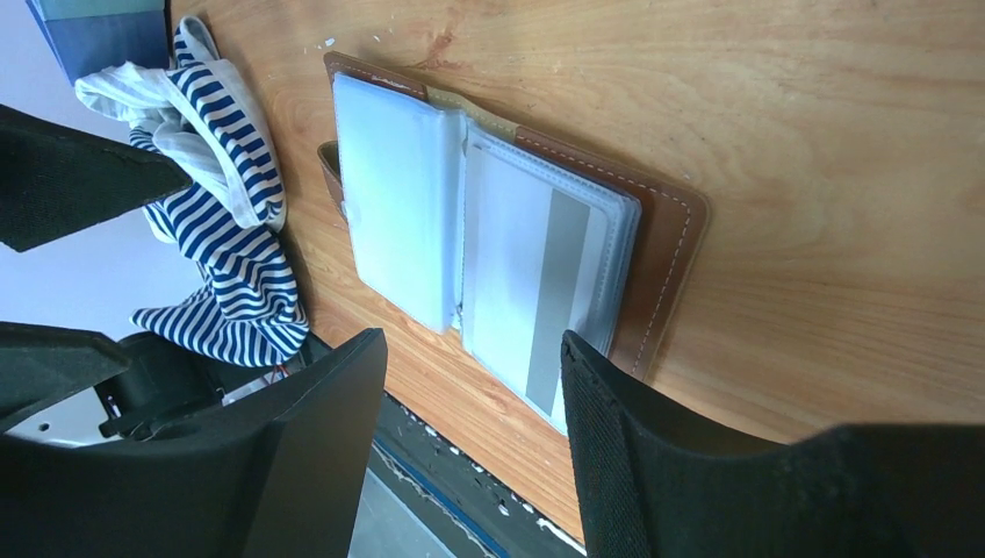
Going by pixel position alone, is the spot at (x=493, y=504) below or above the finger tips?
The spot at (x=493, y=504) appears below the finger tips in the frame.
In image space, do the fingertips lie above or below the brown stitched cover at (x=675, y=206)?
The fingertips appear below the brown stitched cover at (x=675, y=206) in the photo.
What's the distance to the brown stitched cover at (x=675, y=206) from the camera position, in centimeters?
I'd say 11.9 cm.
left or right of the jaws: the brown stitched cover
For the brown stitched cover, it's right.
